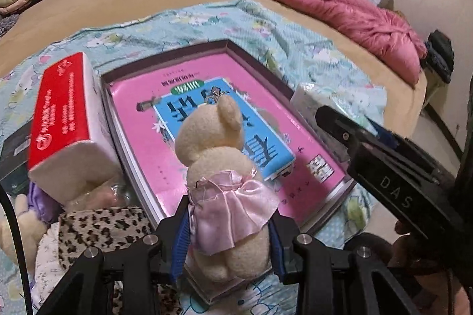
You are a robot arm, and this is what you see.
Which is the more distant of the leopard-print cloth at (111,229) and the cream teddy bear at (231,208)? It would be the leopard-print cloth.
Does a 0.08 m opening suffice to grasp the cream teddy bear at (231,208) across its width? yes
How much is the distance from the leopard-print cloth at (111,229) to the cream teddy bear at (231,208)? Around 9.5 cm, point to point.
